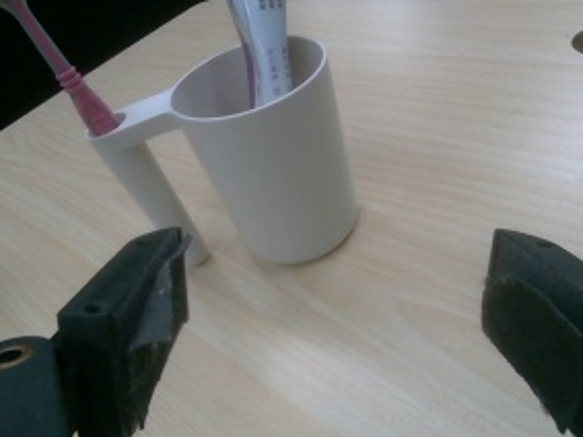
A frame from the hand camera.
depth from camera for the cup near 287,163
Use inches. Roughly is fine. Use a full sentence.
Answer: The cup near 287,163 is at a depth of 8 inches.
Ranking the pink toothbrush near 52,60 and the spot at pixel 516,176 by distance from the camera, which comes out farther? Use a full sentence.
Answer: Of the pink toothbrush near 52,60 and the spot at pixel 516,176, the one sitting further away is the spot at pixel 516,176.
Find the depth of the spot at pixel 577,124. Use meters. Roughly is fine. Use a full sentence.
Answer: The spot at pixel 577,124 is at a depth of 0.26 meters.
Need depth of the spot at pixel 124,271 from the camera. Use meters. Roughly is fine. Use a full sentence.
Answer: From the viewpoint of this photo, the spot at pixel 124,271 is 0.08 meters away.
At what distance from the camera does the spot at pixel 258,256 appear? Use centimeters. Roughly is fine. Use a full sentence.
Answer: Relative to the camera, the spot at pixel 258,256 sits at a depth of 25 centimeters.
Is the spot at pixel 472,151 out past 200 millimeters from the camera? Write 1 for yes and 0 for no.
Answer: 1
